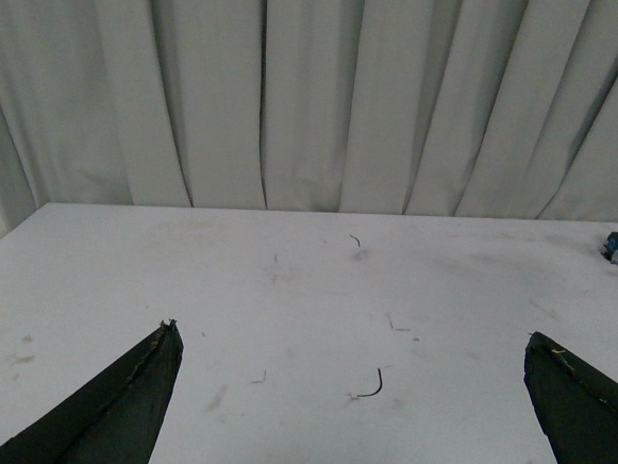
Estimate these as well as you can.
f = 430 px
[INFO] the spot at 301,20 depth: 53.7cm
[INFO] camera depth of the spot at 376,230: 66.3cm
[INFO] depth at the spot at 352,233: 65.0cm
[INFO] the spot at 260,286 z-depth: 53.3cm
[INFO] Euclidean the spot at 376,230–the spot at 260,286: 22.2cm
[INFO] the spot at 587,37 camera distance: 54.2cm
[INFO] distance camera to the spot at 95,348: 43.5cm
